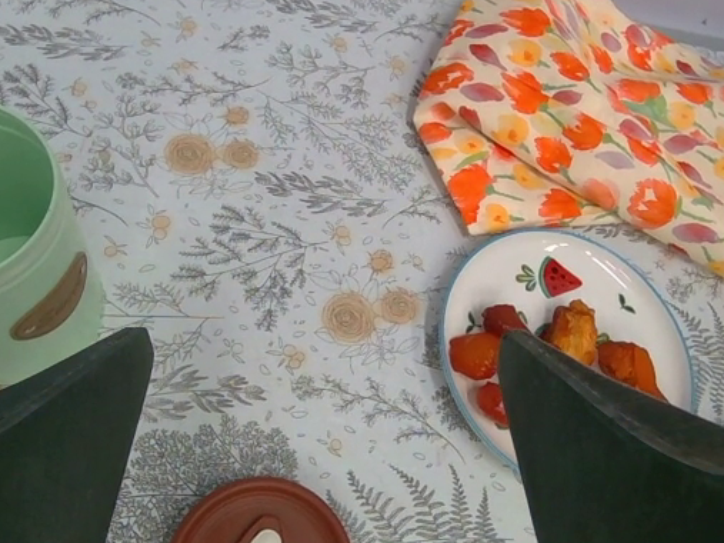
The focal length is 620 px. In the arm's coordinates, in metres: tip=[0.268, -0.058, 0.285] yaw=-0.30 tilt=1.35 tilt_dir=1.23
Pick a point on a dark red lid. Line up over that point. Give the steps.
Dark red lid: pixel (262, 505)
Going straight down, the gripper lands at: (251, 482)
Offset right in the picture ≈ 0.007 m
Offset up in the picture ≈ -0.012 m
Picture right, in the arm's axes = (cos(yaw), sin(yaw)) = (cos(-0.30), sin(-0.30)) = (0.955, -0.296)
Picture up, in the arm's axes = (-sin(yaw), cos(yaw)) = (0.296, 0.955)
Move = offset right × picture right + offset up × picture up = 0.007 × (0.955, -0.296) + (-0.012) × (0.296, 0.955) = (0.003, -0.014) m
Target = tip + move = (0.268, -0.058) + (0.003, -0.014) = (0.271, -0.072) m
Length of the move = √(0.003² + (-0.014)²) = 0.014 m
Lined up before the move (within 0.02 m)? 0.014 < 0.02, so yes
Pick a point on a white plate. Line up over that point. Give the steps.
White plate: pixel (497, 277)
Going straight down, the gripper lands at: (251, 482)
Offset right in the picture ≈ 0.185 m
Offset up in the picture ≈ 0.159 m
Picture right, in the arm's axes = (cos(yaw), sin(yaw)) = (cos(-0.30), sin(-0.30)) = (0.955, -0.296)
Picture up, in the arm's axes = (-sin(yaw), cos(yaw)) = (0.296, 0.955)
Move = offset right × picture right + offset up × picture up = 0.185 × (0.955, -0.296) + 0.159 × (0.296, 0.955) = (0.224, 0.097) m
Target = tip + move = (0.268, -0.058) + (0.224, 0.097) = (0.492, 0.039) m
Length of the move = √(0.224² + 0.097²) = 0.244 m
Lined up before the move (within 0.02 m)? 0.244 ≥ 0.02, so no
